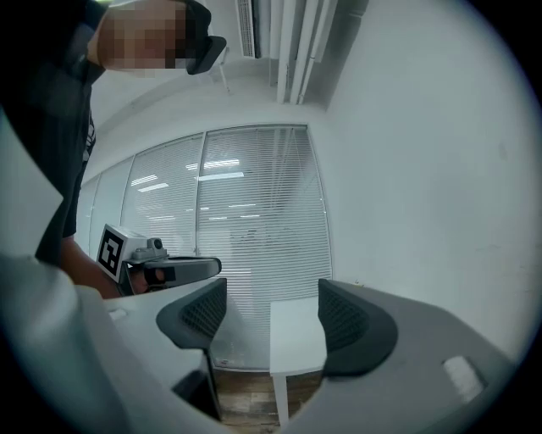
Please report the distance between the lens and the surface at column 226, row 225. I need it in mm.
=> about 1015 mm
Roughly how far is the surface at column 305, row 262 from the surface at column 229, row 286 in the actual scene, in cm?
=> about 63.8 cm
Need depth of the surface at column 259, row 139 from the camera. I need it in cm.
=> about 119.5 cm
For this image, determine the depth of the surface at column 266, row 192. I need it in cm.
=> about 107.9 cm
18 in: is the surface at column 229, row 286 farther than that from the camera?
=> yes
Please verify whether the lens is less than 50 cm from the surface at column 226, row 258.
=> no
